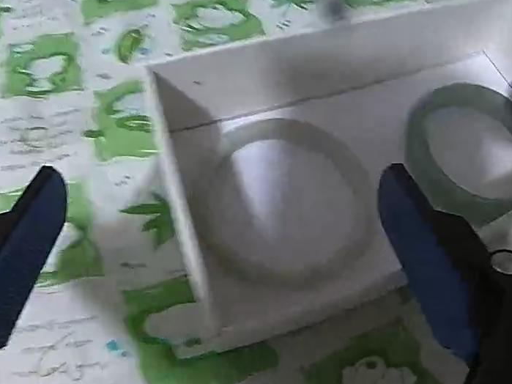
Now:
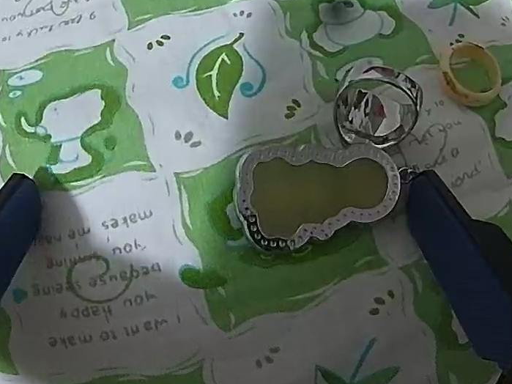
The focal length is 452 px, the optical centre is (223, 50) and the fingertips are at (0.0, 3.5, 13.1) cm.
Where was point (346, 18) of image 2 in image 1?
[368, 382]
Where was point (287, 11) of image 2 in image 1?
[310, 380]
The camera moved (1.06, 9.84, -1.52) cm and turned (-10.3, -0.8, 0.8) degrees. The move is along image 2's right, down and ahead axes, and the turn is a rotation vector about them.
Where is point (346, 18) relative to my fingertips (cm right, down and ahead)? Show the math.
Same point in image 1: (368, 382)
Lens distortion: too large to triangulate
Depth ~ 14.7 cm
Right of the camera = (x - centre x) * depth / focal length = (346 - 223) * 14.7 / 452 = 4.0 cm
Down from the camera = (y - centre y) * depth / focal length = (18 - 50) * 14.7 / 452 = -1.0 cm
From the fingertips = (right, down, depth) - fingertips = (4.0, -1.0, 14.7) - (0.0, 3.5, 13.1) = (4.0, -4.5, 1.6) cm
Between the fingers? no
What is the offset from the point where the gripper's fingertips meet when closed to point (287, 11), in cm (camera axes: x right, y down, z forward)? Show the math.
Same point in image 1: (310, 380)
Lens distortion: too large to triangulate
Depth ~ 14.9 cm
Right of the camera = (x - centre x) * depth / focal length = (287 - 223) * 14.9 / 452 = 2.1 cm
Down from the camera = (y - centre y) * depth / focal length = (11 - 50) * 14.9 / 452 = -1.3 cm
From the fingertips = (right, down, depth) - fingertips = (2.1, -1.3, 14.9) - (0.0, 3.5, 13.1) = (2.1, -4.8, 1.8) cm
Between the fingers? no
